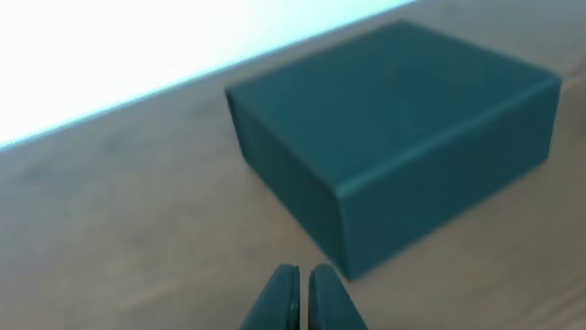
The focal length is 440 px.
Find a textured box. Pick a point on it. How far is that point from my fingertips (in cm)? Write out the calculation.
Where the fingertips would meet: at (297, 287), depth: about 9.5 cm
Textured box: at (389, 128), depth: about 29.8 cm
Ahead = object depth - fingertip depth = 29.8 - 9.5 = 20.3 cm
Right of the fingertips: about 6.0 cm
Down from the fingertips: about -3.5 cm
Straight-line distance = sqrt(ahead^2 + right^2 + down^2) = sqrt(20.3^2 + 6.0^2 + (-3.5)^2) = 21.5 cm
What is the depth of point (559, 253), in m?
0.291
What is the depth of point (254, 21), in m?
0.660
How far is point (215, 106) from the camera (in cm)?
54.5
